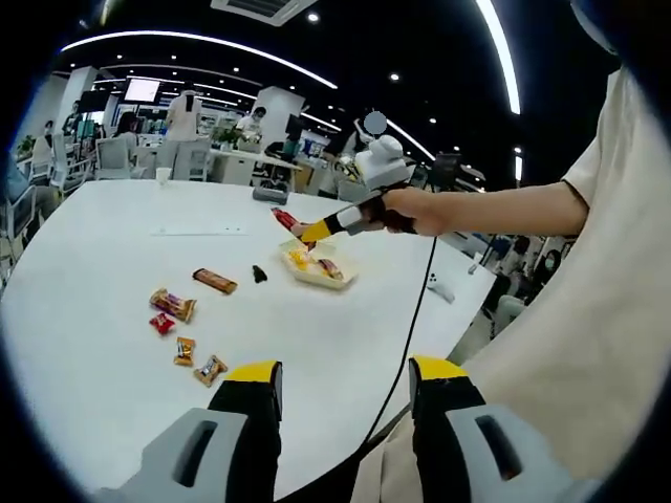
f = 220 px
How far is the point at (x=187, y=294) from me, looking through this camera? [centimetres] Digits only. 31.2
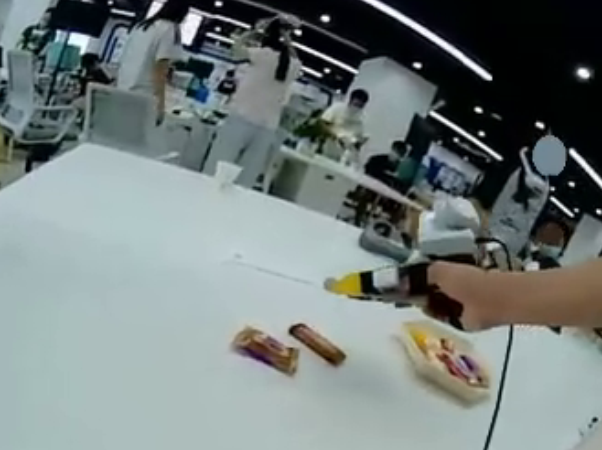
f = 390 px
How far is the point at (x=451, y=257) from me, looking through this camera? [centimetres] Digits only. 46.7
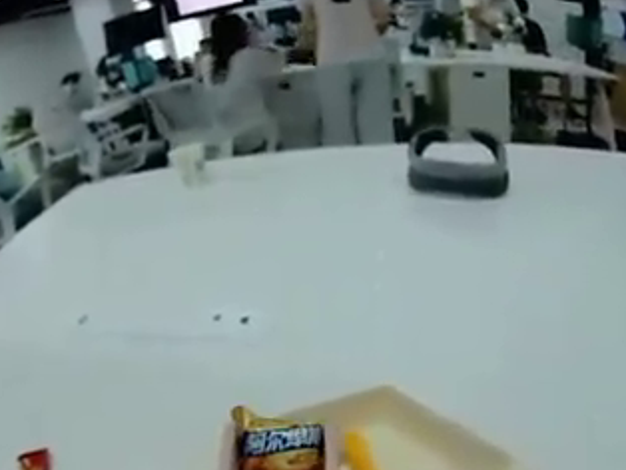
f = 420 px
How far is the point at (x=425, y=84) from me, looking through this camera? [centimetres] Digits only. 278.2
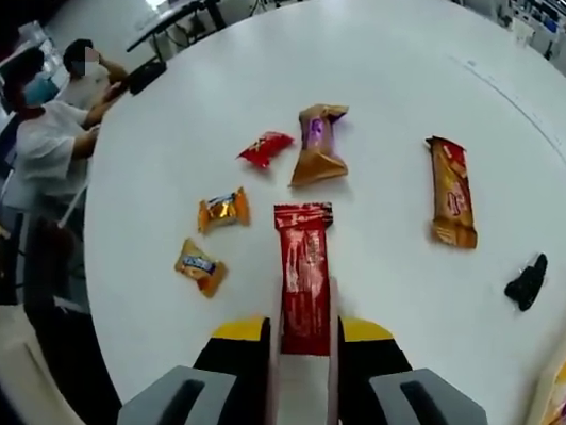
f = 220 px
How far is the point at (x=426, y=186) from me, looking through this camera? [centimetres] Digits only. 13.9
